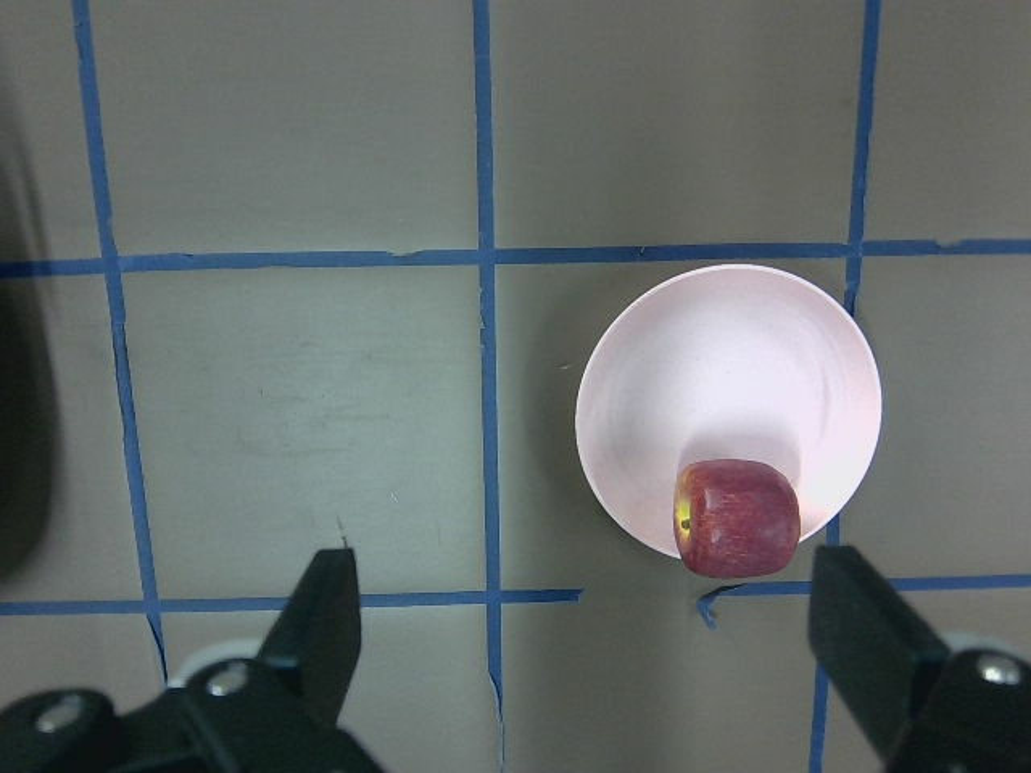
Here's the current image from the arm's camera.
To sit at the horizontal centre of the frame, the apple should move left.
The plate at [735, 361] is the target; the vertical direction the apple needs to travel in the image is up.
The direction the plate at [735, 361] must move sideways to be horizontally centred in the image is left.
